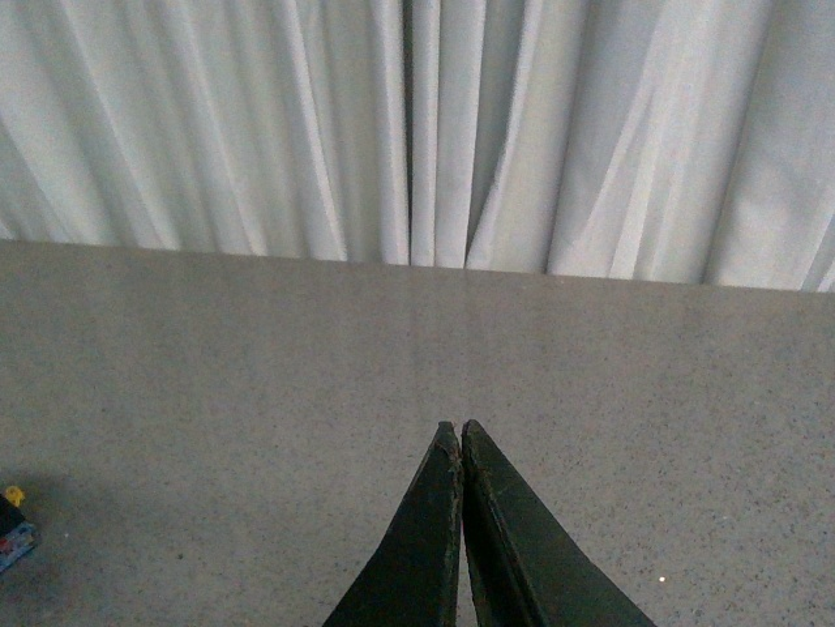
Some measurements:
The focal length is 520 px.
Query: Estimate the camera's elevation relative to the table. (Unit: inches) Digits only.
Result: 12.0
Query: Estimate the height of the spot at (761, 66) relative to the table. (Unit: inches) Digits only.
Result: 9.4
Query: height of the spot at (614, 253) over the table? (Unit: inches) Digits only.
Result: 1.6
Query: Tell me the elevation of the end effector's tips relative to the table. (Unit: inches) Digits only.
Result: 9.2
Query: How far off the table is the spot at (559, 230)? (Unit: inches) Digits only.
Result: 2.5
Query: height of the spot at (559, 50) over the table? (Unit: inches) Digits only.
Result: 10.1
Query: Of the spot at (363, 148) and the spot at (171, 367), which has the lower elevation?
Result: spot at (171, 367)
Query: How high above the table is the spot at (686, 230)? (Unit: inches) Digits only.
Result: 2.5
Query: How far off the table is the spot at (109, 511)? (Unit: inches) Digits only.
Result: 0.0
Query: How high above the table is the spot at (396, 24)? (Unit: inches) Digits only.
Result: 11.2
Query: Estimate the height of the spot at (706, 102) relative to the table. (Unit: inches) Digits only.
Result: 8.1
